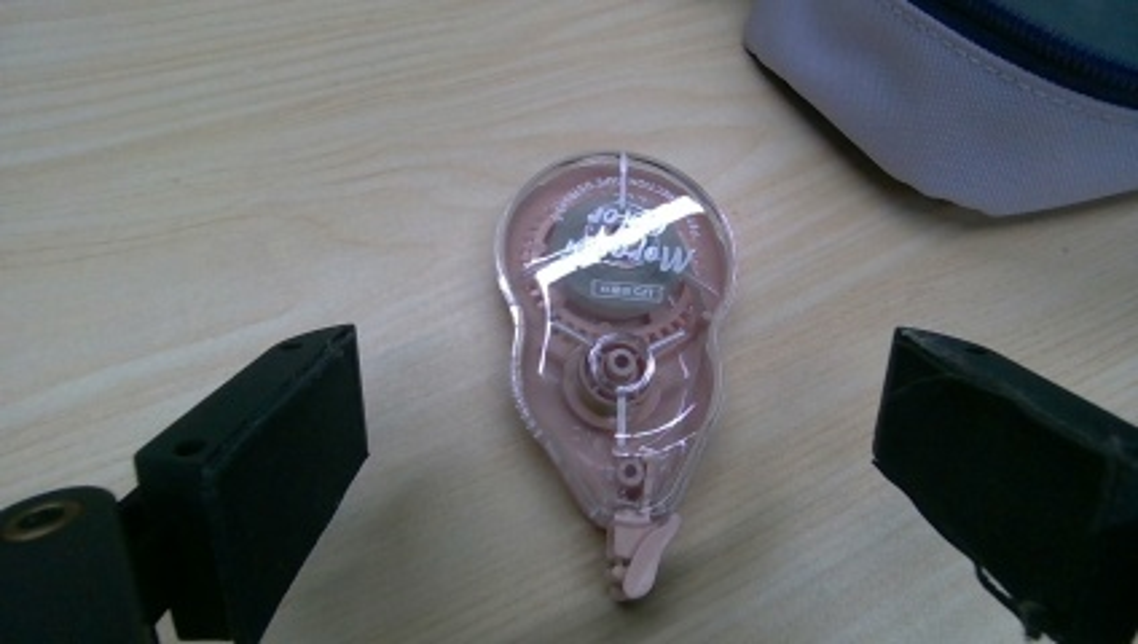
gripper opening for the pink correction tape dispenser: 4.1 cm
